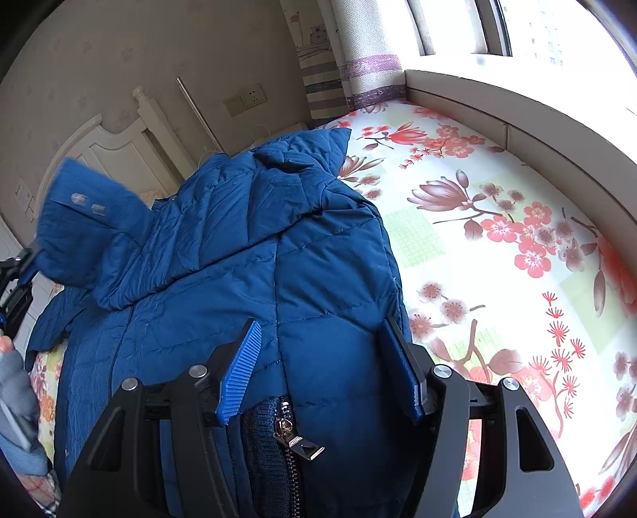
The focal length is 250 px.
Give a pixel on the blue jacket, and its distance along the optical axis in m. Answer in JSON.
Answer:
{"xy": [247, 255], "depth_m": 0.173}

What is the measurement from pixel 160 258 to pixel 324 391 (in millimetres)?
215

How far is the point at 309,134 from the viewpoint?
0.870 feet

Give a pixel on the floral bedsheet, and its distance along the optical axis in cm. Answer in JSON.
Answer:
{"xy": [498, 239], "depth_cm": 13.6}

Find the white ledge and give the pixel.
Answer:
[518,120]

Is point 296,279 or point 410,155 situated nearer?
point 296,279

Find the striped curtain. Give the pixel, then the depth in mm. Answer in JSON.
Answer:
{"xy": [358, 60], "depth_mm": 275}

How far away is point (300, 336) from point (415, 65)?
43.7 centimetres

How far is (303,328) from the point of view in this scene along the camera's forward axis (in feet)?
0.414

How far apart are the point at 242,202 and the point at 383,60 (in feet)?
1.049

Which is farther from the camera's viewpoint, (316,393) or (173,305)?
(173,305)

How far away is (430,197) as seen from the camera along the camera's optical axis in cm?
18.4

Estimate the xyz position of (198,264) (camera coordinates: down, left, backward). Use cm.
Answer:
(0.1, 10.4, -19.2)

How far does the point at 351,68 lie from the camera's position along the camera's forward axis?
0.289 meters

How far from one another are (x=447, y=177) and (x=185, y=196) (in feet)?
1.063

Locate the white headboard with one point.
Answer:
(108, 148)

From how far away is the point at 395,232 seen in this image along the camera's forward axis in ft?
0.572

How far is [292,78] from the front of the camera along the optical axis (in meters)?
0.809

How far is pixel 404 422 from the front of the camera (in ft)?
0.284

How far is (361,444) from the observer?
0.084 meters

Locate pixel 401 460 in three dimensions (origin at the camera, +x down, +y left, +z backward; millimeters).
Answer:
(84, -35, -76)

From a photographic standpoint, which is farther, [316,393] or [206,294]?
[206,294]
